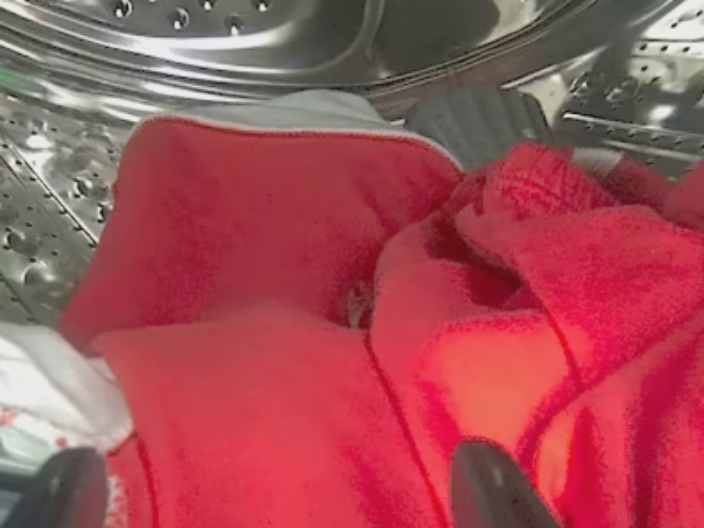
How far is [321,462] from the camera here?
0.131 m

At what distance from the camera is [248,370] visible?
141 mm

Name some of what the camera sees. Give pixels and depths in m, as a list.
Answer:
- red clothes [562, 384]: 0.125 m

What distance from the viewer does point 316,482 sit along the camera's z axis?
13.0 centimetres

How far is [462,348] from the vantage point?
0.420 feet

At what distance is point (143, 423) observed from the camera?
0.136 meters

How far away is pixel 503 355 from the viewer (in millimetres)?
126

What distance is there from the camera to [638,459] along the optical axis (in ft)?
0.381
